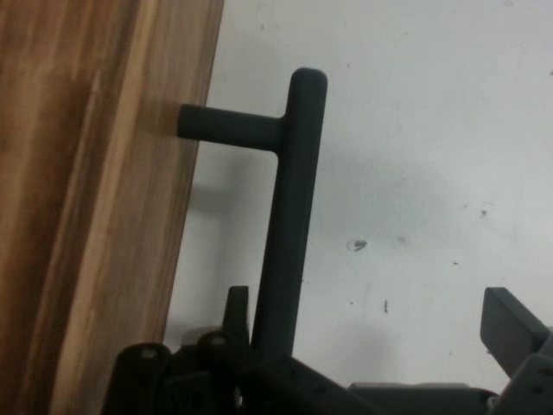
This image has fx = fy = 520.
Prompt: Estimate how far from the lens the black drawer handle @ 289,207 is.
Response: 19.4cm.

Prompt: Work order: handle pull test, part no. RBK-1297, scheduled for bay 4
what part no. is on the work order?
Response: RBK-1297

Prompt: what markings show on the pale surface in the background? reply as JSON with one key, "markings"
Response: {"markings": "small dark specks and scuffs"}

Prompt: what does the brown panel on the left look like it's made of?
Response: It looks like it's made of wood.

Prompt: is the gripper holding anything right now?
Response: Nothing gripped, jaws look open

